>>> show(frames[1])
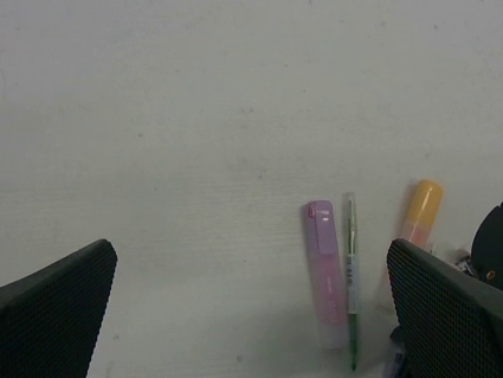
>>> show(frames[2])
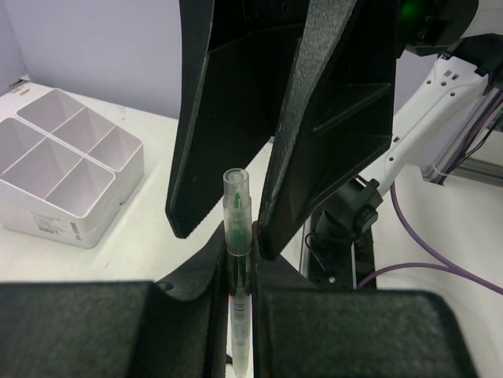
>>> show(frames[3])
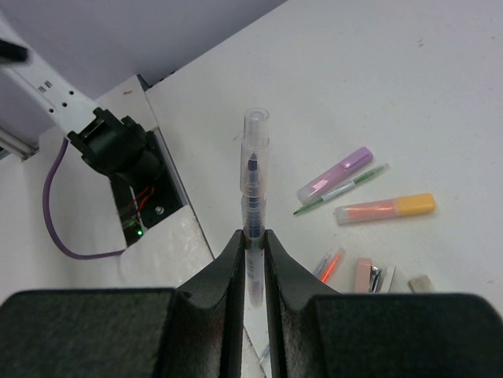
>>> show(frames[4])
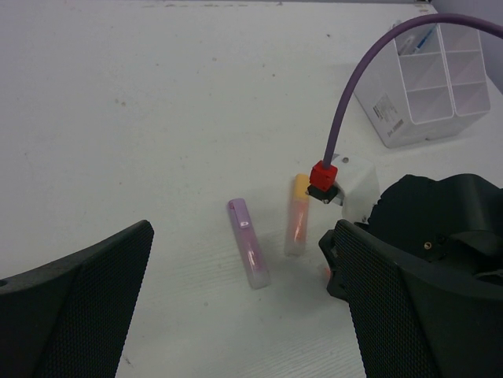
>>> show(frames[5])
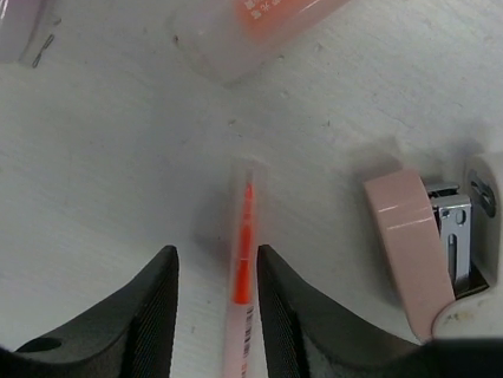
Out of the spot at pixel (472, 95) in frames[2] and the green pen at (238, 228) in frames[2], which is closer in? the green pen at (238, 228) in frames[2]
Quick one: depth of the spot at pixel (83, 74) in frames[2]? 74.3 centimetres
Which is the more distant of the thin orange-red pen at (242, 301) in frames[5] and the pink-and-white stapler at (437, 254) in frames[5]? the thin orange-red pen
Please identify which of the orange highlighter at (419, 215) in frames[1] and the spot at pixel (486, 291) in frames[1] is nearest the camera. the spot at pixel (486, 291) in frames[1]
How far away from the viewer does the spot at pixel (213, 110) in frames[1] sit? 38.7 centimetres
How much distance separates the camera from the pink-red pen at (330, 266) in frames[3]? 38.0 centimetres
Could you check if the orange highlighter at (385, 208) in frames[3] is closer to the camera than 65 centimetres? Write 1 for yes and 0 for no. 1
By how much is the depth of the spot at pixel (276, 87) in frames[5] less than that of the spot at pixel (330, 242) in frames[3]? 25.9 centimetres
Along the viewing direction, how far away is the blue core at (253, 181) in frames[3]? 11.9 centimetres
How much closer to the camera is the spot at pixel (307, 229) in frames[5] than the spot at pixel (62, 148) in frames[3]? 49.1 centimetres
